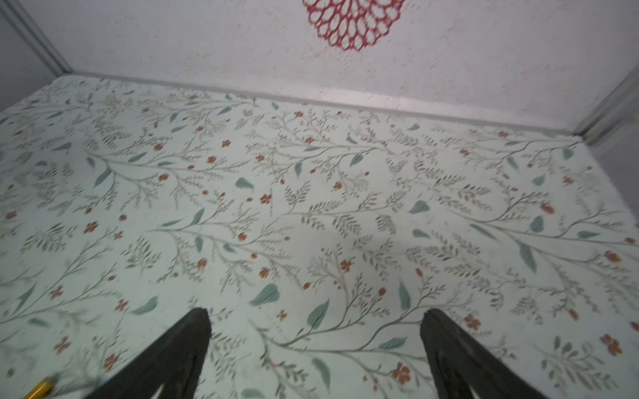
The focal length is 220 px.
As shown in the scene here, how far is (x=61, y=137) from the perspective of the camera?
0.412m

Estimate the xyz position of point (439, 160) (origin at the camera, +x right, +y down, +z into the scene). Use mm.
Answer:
(198, -50, 363)

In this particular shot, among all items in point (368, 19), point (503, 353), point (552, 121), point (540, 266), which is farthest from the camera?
point (552, 121)

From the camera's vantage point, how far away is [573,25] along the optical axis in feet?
1.074

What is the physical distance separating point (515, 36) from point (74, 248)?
69.4 centimetres

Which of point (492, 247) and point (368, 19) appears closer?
point (492, 247)

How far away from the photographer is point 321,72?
18.24 inches

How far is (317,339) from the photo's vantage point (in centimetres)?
22.6

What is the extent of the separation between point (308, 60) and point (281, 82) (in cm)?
8.0

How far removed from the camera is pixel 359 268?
0.265 metres

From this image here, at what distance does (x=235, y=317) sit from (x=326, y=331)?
97 mm

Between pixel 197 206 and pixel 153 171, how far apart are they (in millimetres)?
113

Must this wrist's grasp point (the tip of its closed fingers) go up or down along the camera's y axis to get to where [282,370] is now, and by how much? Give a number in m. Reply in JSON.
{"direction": "down", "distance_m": 0.107}

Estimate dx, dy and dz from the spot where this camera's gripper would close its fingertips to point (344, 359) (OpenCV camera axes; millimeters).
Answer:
(28, 100, 121)

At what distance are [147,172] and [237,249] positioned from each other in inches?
8.37

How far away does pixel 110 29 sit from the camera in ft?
1.601

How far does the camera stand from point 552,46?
35.0 cm

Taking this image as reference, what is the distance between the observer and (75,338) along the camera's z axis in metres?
0.229

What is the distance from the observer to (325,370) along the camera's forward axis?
8.31 inches

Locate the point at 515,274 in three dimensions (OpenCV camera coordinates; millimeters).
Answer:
(229, 88, 258)

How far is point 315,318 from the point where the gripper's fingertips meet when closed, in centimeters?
16.0

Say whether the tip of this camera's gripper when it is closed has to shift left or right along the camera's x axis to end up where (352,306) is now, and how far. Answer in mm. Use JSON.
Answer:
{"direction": "right", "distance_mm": 39}

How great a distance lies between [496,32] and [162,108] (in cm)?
61.5

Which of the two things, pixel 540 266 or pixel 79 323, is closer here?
pixel 79 323

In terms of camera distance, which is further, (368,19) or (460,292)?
(368,19)

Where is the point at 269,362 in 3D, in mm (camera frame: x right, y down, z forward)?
(-46, 153, 215)

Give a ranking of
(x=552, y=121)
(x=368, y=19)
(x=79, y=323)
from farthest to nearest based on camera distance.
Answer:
(x=552, y=121) > (x=368, y=19) > (x=79, y=323)
